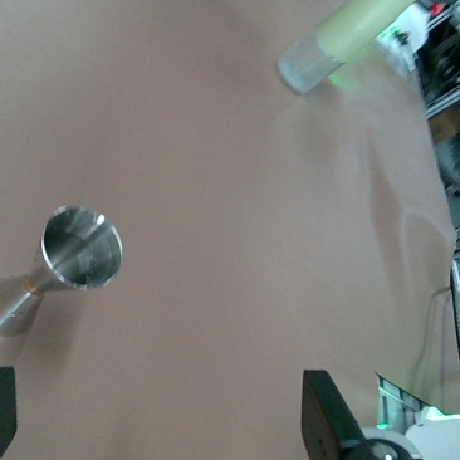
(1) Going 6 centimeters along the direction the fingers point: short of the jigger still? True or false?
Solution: True.
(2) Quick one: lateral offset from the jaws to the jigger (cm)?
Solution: 5.5 centimeters to the left.
